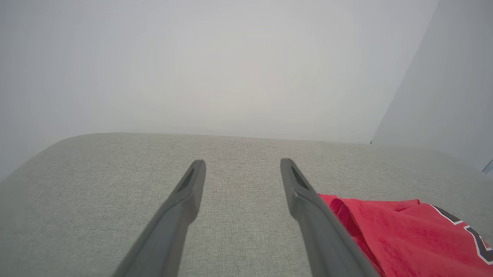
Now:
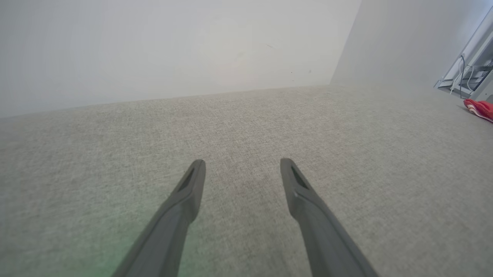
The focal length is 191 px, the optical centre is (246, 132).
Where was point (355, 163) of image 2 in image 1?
[349, 180]
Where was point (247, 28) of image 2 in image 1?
[311, 99]
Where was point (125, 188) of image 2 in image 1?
[257, 166]
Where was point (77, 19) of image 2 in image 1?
[222, 88]
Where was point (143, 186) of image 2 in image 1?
[263, 167]
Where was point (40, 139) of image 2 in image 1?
[219, 144]
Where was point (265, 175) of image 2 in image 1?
[307, 174]
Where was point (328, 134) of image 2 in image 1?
[342, 167]
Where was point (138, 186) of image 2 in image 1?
[261, 166]
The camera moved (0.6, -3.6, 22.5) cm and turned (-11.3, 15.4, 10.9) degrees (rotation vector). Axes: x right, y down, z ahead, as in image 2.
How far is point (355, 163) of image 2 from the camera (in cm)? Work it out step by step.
In image 1: (349, 180)
Lens distortion: small
Corrected for the turn = (349, 180) rotated by (11.3, -15.4, -10.9) degrees = (292, 125)
Shift in x = 292 - 355 = -63 px
Pixels from centre = 292 - 246 = 46 px
Depth = (focal length * move right - pixels from centre * move ahead) / shift = (191 * 0.6 - 46 * 22.5) / (-63) = (114.6 - 1035) / (-63) = -920.4 / (-63) = 14.6 cm
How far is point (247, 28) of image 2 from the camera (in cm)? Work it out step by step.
In image 1: (311, 99)
Lens distortion: small
Corrected for the turn = (311, 99) rotated by (11.3, -15.4, -10.9) degrees = (249, 54)
Shift in y = 54 - 28 = 26 px
Pixels from centre = 54 - 132 = -78 px
Depth = (focal length * move down - pixels from centre * move ahead) / shift = (191 * (-3.6) - (-78) * 22.5) / 26 = (-687.6 - (-1755)) / 26 = 1067.4 / 26 = 41.1 cm
